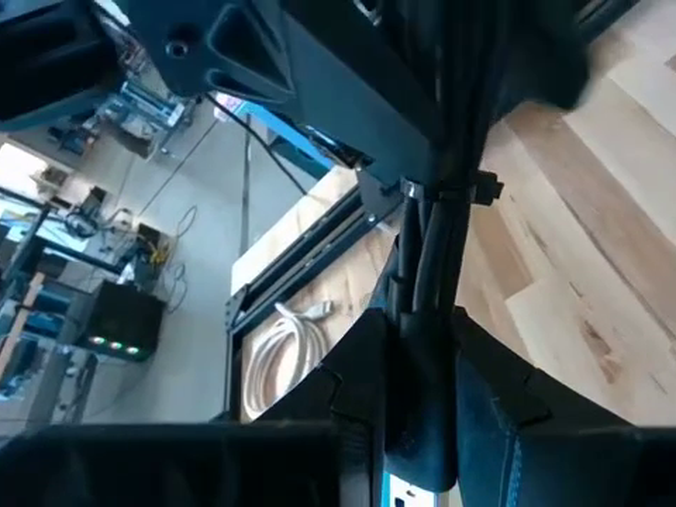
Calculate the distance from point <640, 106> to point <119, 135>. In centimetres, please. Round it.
That's roughly 575 centimetres.
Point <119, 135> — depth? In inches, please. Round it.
Looks like 209 inches.
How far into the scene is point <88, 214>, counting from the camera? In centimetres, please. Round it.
Point <88, 214> sits about 448 centimetres away.
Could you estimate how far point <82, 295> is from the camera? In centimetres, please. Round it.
It's about 362 centimetres away.
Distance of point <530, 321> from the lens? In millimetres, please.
It's about 370 millimetres away.
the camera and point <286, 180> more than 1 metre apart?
yes
